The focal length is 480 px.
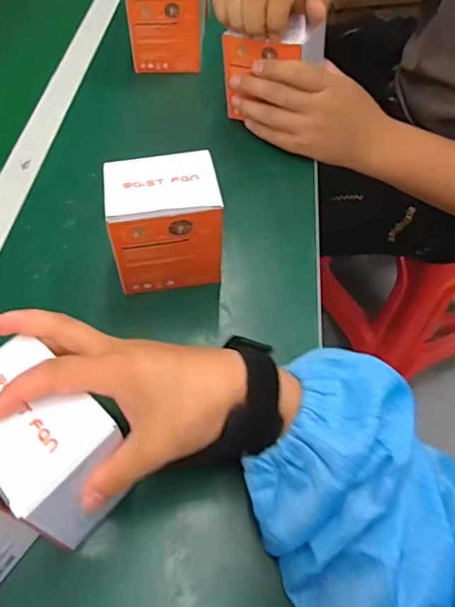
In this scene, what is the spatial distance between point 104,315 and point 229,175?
20.6 centimetres

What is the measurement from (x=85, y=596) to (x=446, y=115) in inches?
25.37

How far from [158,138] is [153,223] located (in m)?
0.232

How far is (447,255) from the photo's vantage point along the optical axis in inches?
28.74

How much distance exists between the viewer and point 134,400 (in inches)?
10.78

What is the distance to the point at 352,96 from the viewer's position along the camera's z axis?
474mm

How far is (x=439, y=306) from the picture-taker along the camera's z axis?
950 mm

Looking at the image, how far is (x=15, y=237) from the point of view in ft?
1.475

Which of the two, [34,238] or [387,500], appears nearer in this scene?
[387,500]

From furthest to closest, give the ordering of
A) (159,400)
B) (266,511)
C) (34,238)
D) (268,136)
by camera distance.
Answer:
(268,136), (34,238), (266,511), (159,400)

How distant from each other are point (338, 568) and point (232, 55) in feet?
1.442

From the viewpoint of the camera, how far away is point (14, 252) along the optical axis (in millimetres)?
440

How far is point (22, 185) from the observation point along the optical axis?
1.578 ft

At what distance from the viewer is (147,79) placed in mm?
579

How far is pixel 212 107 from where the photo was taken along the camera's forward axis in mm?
552

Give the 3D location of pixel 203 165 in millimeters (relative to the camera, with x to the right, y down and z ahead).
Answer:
(-19, -109, 366)

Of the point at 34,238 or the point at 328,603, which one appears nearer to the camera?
the point at 328,603

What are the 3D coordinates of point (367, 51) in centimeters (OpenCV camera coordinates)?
(23.6, -42.7, 78.9)

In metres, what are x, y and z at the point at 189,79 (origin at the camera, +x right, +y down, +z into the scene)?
(-0.048, -0.287, 0.577)

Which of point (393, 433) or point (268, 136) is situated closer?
point (393, 433)

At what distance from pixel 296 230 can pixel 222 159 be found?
0.119 m

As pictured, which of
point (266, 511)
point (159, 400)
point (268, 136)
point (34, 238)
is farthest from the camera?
point (268, 136)
